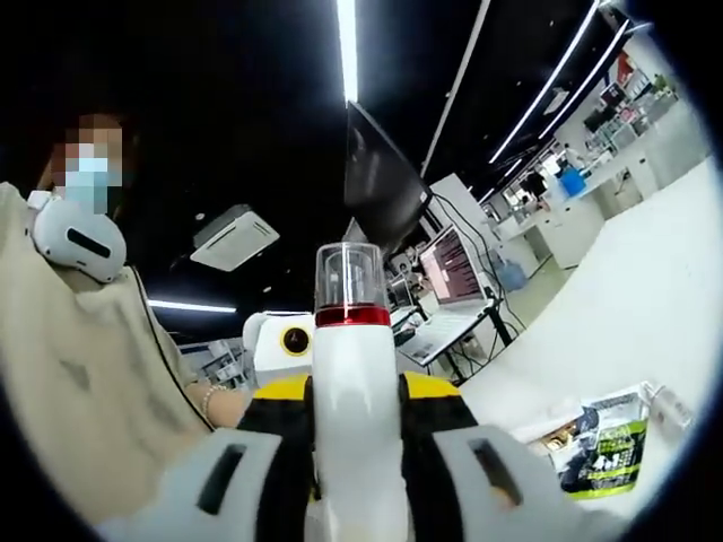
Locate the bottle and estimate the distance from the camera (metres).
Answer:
(354, 395), 0.089 metres

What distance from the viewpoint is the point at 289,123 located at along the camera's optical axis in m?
1.823

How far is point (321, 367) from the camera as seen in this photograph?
0.317 feet

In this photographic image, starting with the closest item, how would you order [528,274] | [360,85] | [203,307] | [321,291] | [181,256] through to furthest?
1. [321,291]
2. [360,85]
3. [181,256]
4. [528,274]
5. [203,307]

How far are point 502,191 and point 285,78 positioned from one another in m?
5.368

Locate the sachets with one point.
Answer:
(604, 446)

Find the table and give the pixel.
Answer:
[644, 282]

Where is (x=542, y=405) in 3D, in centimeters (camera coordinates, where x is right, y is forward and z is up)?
(29.8, 25.1, -22.1)

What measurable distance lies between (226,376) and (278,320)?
5056mm

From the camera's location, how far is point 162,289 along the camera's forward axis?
2683 millimetres

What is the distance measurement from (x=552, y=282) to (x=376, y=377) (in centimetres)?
308.4

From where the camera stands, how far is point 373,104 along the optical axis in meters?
2.141

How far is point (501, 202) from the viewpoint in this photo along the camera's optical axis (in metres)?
4.806

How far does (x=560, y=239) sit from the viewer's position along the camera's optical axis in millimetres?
2018

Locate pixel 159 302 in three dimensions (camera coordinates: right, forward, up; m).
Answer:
(-3.163, 2.756, -0.503)

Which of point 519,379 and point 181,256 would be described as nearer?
point 519,379

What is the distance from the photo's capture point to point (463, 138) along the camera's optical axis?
3.580m

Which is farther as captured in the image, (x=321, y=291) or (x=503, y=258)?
(x=503, y=258)

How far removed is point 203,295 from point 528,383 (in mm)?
4544

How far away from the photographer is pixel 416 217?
57.0cm
